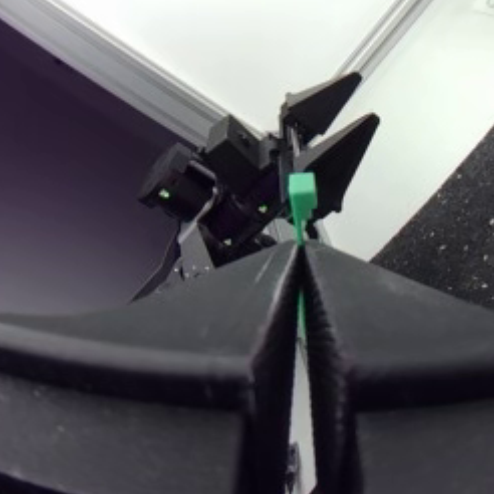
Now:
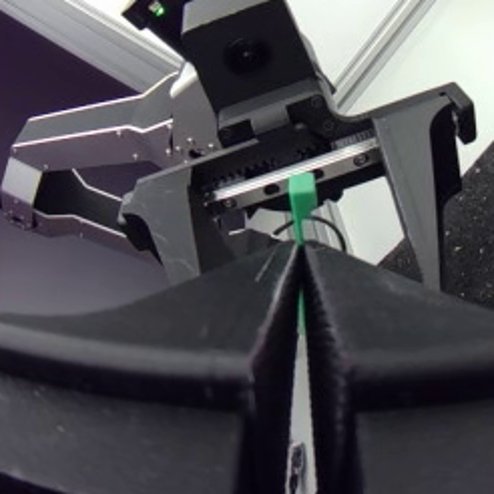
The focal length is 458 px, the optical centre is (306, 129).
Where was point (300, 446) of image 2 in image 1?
[294, 445]
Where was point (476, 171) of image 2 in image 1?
[458, 177]
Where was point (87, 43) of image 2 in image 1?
[78, 51]
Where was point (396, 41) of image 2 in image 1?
[375, 60]
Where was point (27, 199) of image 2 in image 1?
moved
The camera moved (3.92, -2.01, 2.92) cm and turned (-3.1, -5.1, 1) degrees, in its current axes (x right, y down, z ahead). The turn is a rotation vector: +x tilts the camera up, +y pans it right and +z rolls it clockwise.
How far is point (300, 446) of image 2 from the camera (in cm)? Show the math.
Match in image 1: (294, 445)
Lens distortion: too large to triangulate
Depth by eye ≈ 44.6 cm
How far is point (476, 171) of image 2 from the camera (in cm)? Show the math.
Match in image 1: (458, 177)
Lens distortion: too large to triangulate
Depth by eye ≈ 46.0 cm
